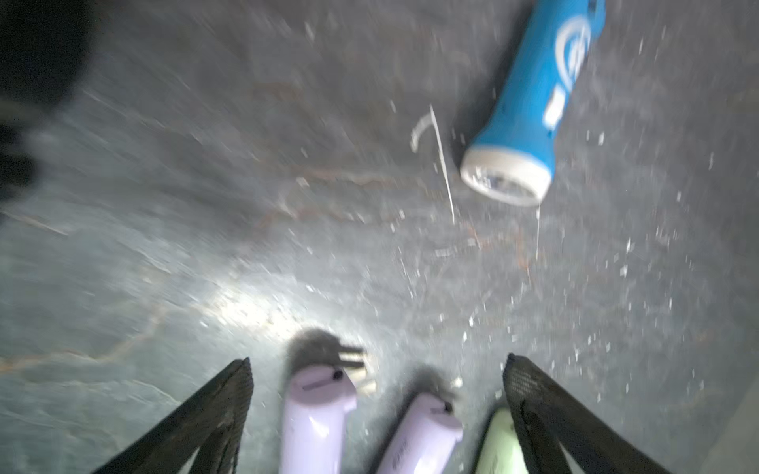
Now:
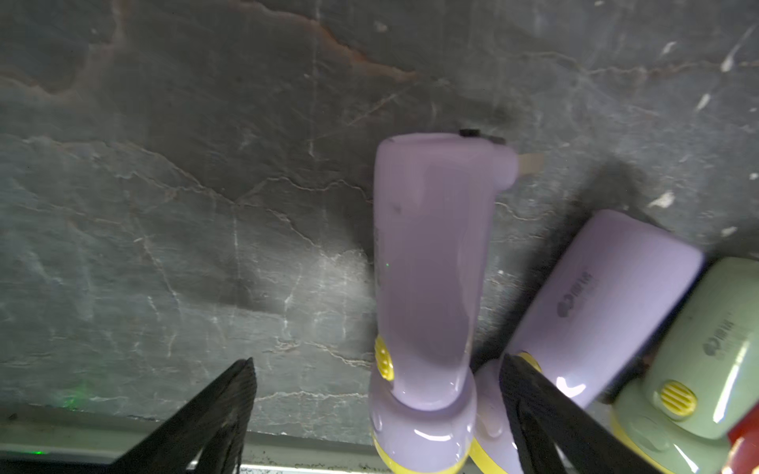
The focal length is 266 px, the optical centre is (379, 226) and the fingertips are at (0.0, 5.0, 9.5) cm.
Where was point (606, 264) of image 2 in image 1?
[413, 438]
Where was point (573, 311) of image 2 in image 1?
[399, 466]
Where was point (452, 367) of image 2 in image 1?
out of view
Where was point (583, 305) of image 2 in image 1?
[403, 463]
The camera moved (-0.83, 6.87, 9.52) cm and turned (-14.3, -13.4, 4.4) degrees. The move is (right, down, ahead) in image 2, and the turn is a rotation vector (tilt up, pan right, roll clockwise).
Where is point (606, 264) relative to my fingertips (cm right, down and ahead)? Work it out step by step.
Match in image 1: (413, 438)
Lens distortion: small
Corrected for the turn = (413, 438) rotated by (14.3, 13.4, -4.4) degrees = (482, 350)
Shift in x = 482 − 606 = -124 px
Pixels from centre = 482 − 379 = 103 px
Depth = (focal length × move right − pixels from centre × move ahead) ÷ shift = (266 × (-0.83) − 103 × 9.52) ÷ (-124) = (-220.78 − 980.56) ÷ (-124) = -1201.34 ÷ (-124) = 9.7 cm
Right of the camera = (x − centre x) × depth ÷ focal length = (606 − 379) × 9.7 ÷ 266 = 8.3 cm
Down from the camera = (y − centre y) × depth ÷ focal length = (264 − 226) × 9.7 ÷ 266 = 1.4 cm
From the fingertips = (right, down, depth) − fingertips = (8.3, 1.4, 9.7) − (0.0, 5.0, 9.5) = (8.3, -3.6, 0.2) cm
Between the fingers? no
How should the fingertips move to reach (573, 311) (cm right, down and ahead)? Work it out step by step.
Match in image 1: (399, 466)
Lens distortion: small
Corrected for the turn = (399, 466) rotated by (14.3, 13.4, -4.4) degrees = (469, 370)
Shift in x = 469 − 573 = -104 px
Pixels from centre = 469 − 379 = 90 px
Depth = (focal length × move right − pixels from centre × move ahead) ÷ shift = (266 × (-0.83) − 90 × 9.52) ÷ (-104) = (-220.78 − 856.8) ÷ (-104) = -1077.58 ÷ (-104) = 10.4 cm
Right of the camera ≈ 7.6 cm
Down from the camera ≈ 3.1 cm
From the fingertips = (right, down, depth) − fingertips = (7.6, 3.1, 10.4) − (0.0, 5.0, 9.5) = (7.6, -1.9, 0.9) cm
Between the fingers? no
